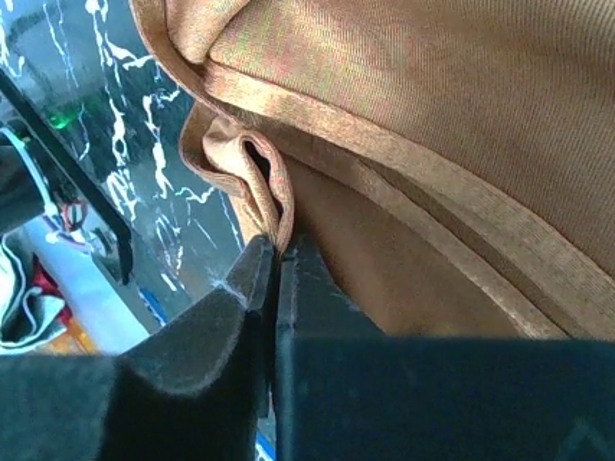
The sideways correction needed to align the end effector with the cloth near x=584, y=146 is 0.047 m to the right.
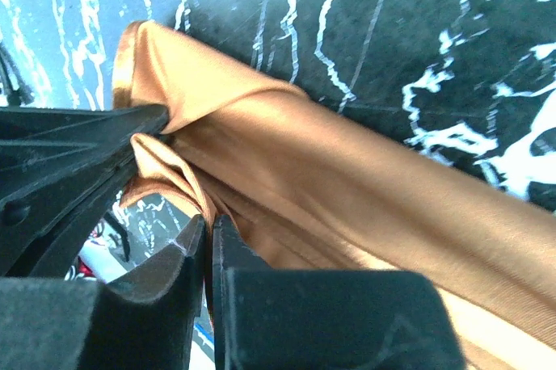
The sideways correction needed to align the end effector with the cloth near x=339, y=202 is 0.051 m to the right.
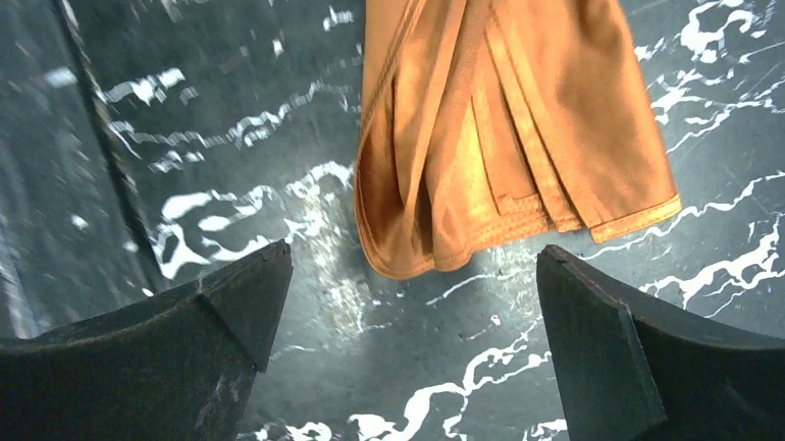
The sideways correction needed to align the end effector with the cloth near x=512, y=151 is 0.051 m to the right.
